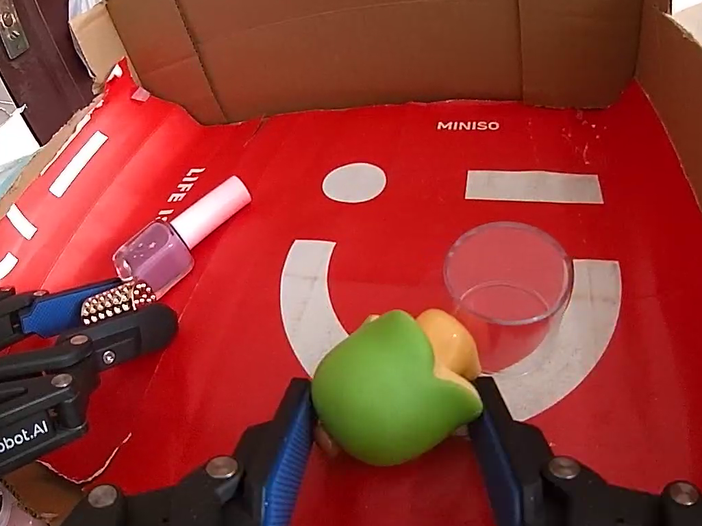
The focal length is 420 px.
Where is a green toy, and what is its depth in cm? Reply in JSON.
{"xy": [391, 389], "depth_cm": 9.7}
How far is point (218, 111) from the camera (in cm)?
27.7
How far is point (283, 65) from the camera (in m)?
0.240
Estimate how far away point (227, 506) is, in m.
0.067
